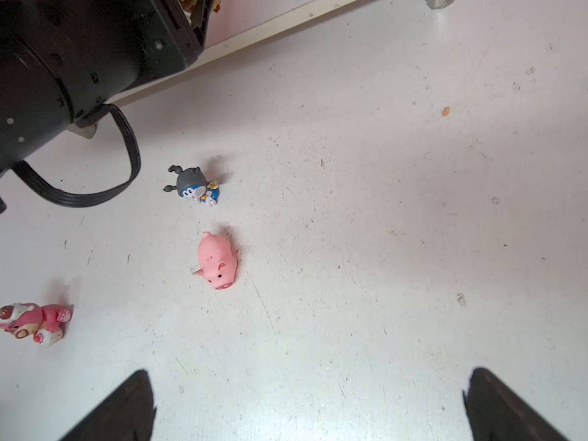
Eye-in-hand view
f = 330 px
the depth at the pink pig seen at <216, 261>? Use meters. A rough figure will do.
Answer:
0.30 metres or so.
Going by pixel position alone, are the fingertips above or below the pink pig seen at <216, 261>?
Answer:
The fingertips appear below the pink pig seen at <216, 261> in the frame.
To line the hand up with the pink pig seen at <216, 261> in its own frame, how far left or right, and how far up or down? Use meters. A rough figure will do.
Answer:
Shift 0.09 metres left and 0.10 metres down.
